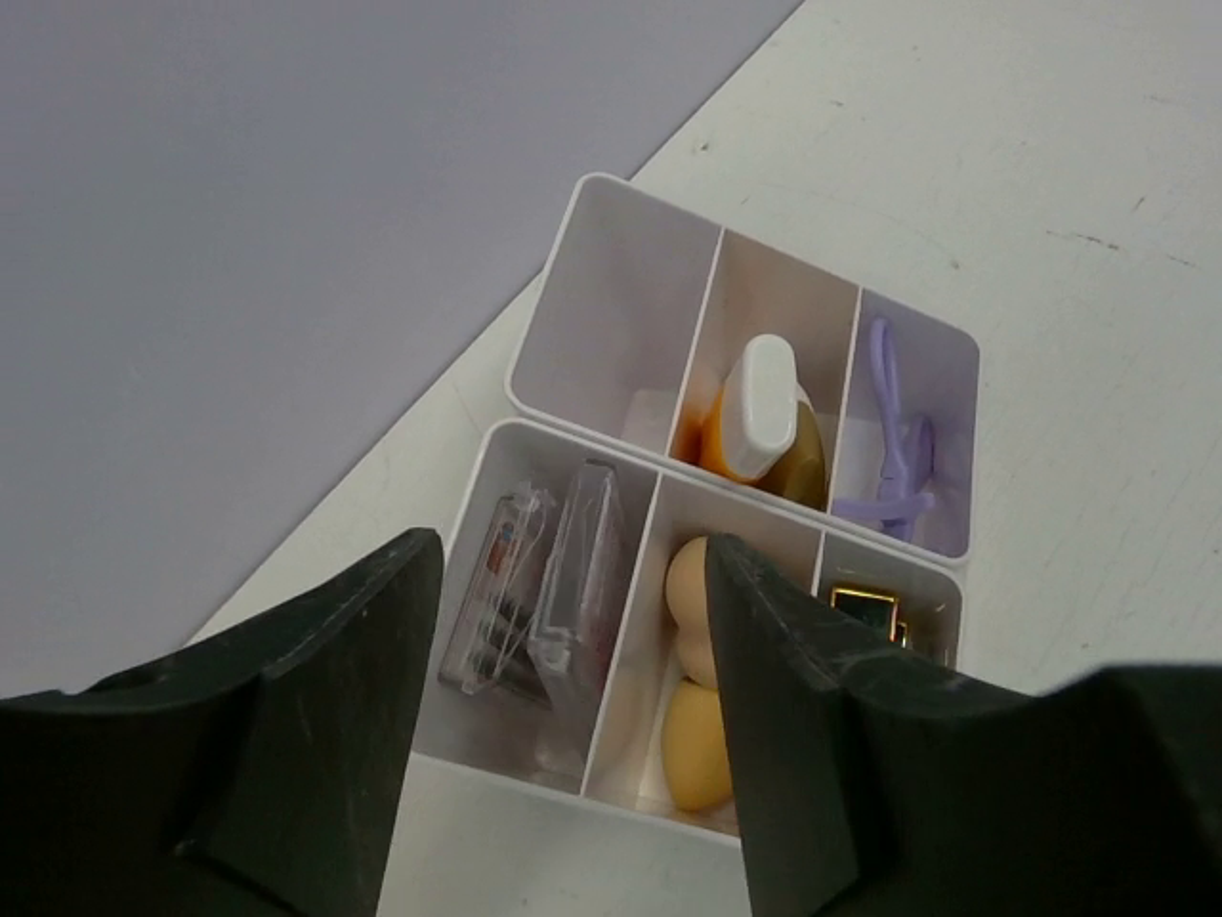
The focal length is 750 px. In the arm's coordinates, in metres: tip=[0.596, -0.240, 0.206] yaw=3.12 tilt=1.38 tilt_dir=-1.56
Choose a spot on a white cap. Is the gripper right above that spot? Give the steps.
White cap: pixel (762, 409)
Where the gripper would land: (621, 644)
Gap right in the picture: about 0.044 m
Gap up in the picture: about 0.051 m
Picture right, in the arm's axes = (cos(yaw), sin(yaw)) = (cos(3.12), sin(3.12)) = (-1.000, 0.022)
Picture up, in the arm's axes = (-sin(yaw), cos(yaw)) = (-0.022, -1.000)
Move = gap right * picture right + gap up * picture up = 0.044 * (-1.000, 0.022) + 0.051 * (-0.022, -1.000) = (-0.045, -0.050) m
Target = tip + move = (0.596, -0.240) + (-0.045, -0.050) = (0.551, -0.290) m
Distance to move = sqrt((-0.045)^2 + (-0.050)^2) = 0.067 m
Lined up (within 0.02 m)? 0.067 >= 0.02, so no
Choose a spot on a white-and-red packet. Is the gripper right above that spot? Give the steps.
White-and-red packet: pixel (501, 583)
Where the gripper would land: (621, 644)
Gap right in the picture: about -0.036 m
Gap up in the picture: about 0.020 m
Picture right, in the arm's axes = (cos(yaw), sin(yaw)) = (cos(3.12), sin(3.12)) = (-1.000, 0.022)
Picture up, in the arm's axes = (-sin(yaw), cos(yaw)) = (-0.022, -1.000)
Move = gap right * picture right + gap up * picture up = -0.036 * (-1.000, 0.022) + 0.020 * (-0.022, -1.000) = (0.036, -0.021) m
Target = tip + move = (0.596, -0.240) + (0.036, -0.021) = (0.632, -0.261) m
Distance to move = sqrt(0.036^2 + (-0.021)^2) = 0.042 m
Lined up (within 0.02 m)? 0.042 >= 0.02, so no
